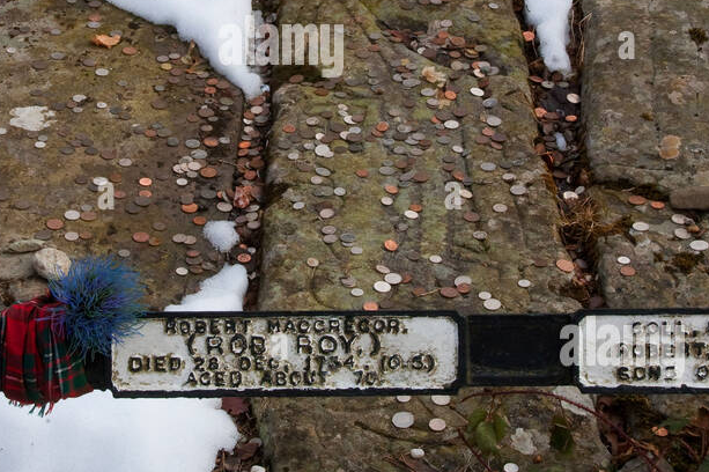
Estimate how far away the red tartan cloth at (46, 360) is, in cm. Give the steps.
Edge pixels: (10, 305), (51, 409)
Real size ~ 26.2 cm
Size in the image = sqrt((51 - 10)**2 + (409 - 305)**2) = 112 px
Focal length ~ 1300 px
Depth = focal length * real size / size in the image = 1300 * 26.2 / 112 = 304.1 cm
